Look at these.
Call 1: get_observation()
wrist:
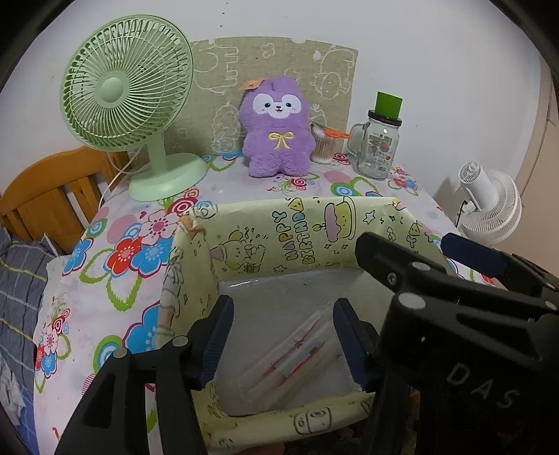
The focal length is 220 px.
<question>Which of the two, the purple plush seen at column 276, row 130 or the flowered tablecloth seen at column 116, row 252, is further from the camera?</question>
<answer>The purple plush</answer>
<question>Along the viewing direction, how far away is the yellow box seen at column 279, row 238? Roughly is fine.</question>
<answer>Roughly 19 centimetres</answer>
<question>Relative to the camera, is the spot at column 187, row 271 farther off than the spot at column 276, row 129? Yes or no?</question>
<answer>No</answer>
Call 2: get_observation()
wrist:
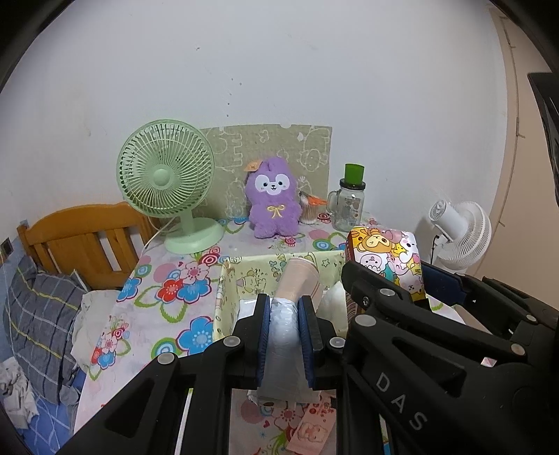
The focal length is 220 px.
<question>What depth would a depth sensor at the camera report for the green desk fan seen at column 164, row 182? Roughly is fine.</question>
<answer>Roughly 36 centimetres</answer>
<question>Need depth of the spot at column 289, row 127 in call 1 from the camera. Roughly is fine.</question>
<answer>Roughly 34 centimetres</answer>
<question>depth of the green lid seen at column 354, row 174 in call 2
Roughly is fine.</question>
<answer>Roughly 51 centimetres</answer>
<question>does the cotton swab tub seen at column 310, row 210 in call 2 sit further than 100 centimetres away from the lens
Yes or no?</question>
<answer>No</answer>
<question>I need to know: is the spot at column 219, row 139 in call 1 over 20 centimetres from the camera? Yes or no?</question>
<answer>Yes</answer>
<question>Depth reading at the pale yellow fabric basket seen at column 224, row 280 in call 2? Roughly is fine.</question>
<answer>Roughly 29 centimetres</answer>
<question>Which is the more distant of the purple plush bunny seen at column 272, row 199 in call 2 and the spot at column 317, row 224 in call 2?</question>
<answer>The spot at column 317, row 224 in call 2</answer>
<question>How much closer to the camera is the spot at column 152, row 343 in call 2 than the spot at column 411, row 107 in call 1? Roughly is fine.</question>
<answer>14 centimetres</answer>
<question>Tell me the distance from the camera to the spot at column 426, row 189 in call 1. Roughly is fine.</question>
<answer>Roughly 63 centimetres</answer>
